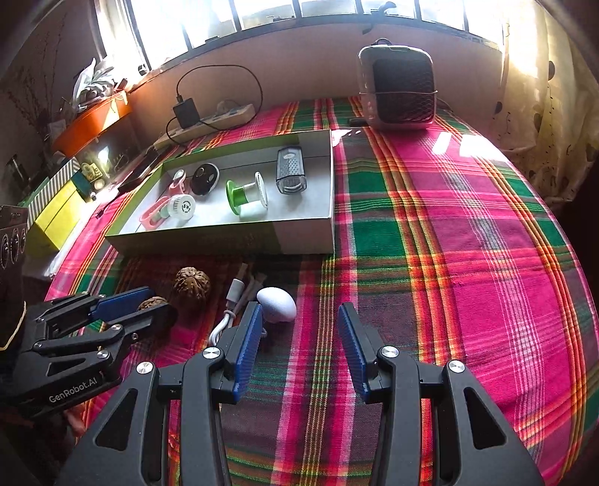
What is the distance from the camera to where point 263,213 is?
209 millimetres

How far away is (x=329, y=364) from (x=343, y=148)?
245 mm

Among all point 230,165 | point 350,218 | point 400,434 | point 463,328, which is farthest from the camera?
point 230,165

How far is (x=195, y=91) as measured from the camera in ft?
1.469

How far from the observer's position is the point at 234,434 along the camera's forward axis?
0.097m

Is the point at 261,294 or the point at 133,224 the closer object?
the point at 261,294

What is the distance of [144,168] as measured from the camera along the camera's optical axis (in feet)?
1.173

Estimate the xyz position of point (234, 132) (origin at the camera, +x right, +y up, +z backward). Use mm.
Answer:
(-122, 227, -388)

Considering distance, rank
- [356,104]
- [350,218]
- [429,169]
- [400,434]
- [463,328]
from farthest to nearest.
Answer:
1. [356,104]
2. [429,169]
3. [350,218]
4. [463,328]
5. [400,434]

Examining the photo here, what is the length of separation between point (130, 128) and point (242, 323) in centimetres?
72.1

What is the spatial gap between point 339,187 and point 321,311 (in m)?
0.128

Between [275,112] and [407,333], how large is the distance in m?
0.481

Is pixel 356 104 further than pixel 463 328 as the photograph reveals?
Yes

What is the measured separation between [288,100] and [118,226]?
1.541 ft

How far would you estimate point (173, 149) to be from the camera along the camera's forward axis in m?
0.433

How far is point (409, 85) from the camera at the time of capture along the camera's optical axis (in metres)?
0.222

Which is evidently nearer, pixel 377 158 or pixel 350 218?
pixel 350 218

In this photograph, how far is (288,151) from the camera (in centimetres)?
23.2

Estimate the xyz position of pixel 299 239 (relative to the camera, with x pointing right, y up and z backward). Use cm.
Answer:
(0.1, 0.8, -15.7)

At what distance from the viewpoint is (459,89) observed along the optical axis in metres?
0.362

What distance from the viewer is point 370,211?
0.185 m

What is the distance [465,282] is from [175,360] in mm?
210

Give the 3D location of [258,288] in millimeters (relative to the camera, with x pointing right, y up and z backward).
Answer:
(-27, -26, -154)
